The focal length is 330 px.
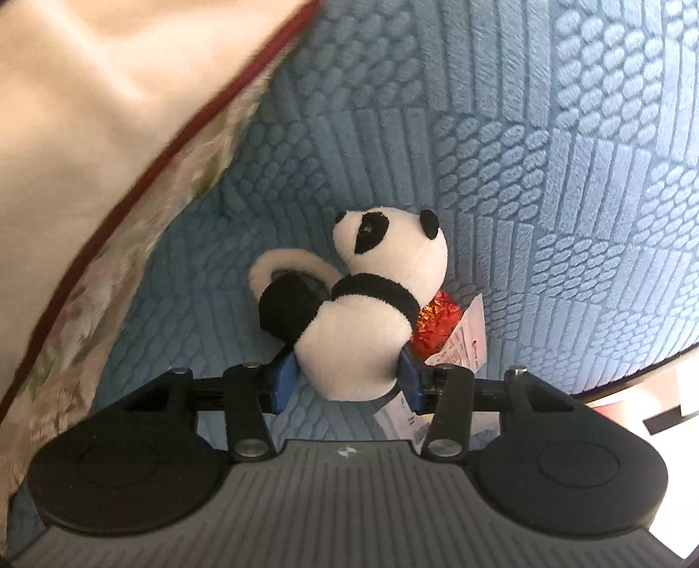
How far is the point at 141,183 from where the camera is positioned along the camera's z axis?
0.073 m

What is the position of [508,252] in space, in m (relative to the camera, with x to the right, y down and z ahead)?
(0.089, -0.012, 0.168)

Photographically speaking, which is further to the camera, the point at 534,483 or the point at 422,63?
the point at 422,63

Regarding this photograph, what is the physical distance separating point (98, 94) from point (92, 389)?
128 mm

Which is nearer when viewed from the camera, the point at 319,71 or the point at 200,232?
the point at 319,71

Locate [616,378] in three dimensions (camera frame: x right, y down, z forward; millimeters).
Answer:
(228, 90, 200)

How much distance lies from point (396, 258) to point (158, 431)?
0.119 meters

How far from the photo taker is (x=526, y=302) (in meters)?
0.192

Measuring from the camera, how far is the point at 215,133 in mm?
105

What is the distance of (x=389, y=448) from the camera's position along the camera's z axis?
2.37 inches

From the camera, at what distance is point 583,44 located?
76mm

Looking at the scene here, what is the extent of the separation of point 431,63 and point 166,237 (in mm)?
159

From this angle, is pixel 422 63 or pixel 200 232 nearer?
pixel 422 63

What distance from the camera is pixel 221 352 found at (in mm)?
160

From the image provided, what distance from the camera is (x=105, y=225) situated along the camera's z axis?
0.220 ft

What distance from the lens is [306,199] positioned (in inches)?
6.57

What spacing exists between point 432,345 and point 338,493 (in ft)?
0.521
